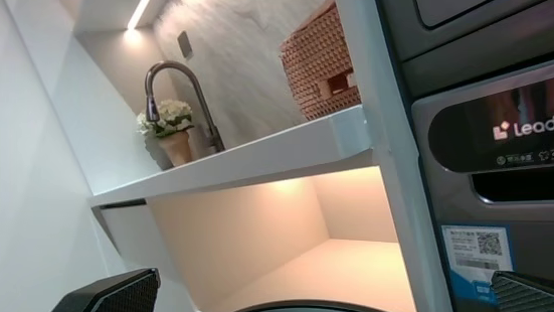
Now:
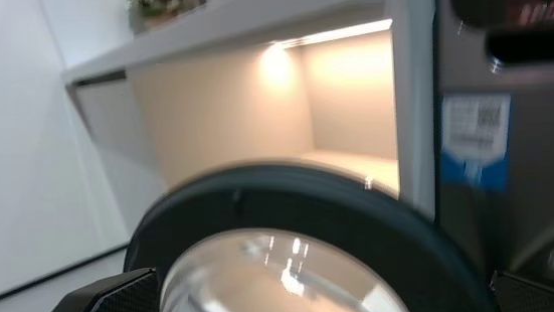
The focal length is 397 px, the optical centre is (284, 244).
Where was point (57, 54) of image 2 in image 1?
[84, 183]
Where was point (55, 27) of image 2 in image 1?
[81, 161]
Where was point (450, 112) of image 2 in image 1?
[451, 240]
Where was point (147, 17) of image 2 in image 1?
[161, 138]
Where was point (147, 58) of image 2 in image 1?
[163, 192]
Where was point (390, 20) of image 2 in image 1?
[380, 167]
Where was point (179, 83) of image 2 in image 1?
[194, 201]
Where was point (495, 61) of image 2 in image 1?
[484, 200]
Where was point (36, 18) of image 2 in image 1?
[65, 156]
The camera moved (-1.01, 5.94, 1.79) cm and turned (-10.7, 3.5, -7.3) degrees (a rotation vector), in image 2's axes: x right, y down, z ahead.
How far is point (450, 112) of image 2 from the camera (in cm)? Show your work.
Same point in image 1: (451, 240)
Lens distortion: small
Without the rotation = (451, 240) rotated by (10.7, -3.5, 7.3) degrees = (429, 186)
Shift in y = 186 - 112 = 74 px
Pixels from centre = 186 - 244 = -58 px
Depth = (focal length * move down - pixels from centre * move ahead) / shift = (397 * 5.94 - (-58) * 1.79) / 74 = (2358.18 - (-103.82)) / 74 = 2462 / 74 = 33.3 cm
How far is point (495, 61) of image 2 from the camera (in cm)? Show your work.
Same point in image 1: (484, 200)
Lens distortion: small
Without the rotation = (484, 200) rotated by (10.7, -3.5, 7.3) degrees = (469, 150)
Shift in y = 150 - 61 = 89 px
Pixels from centre = 150 - 244 = -94 px
Depth = (focal length * move down - pixels from centre * move ahead) / shift = (397 * 5.94 - (-94) * 1.79) / 89 = (2358.18 - (-168.26)) / 89 = 2526.44 / 89 = 28.4 cm
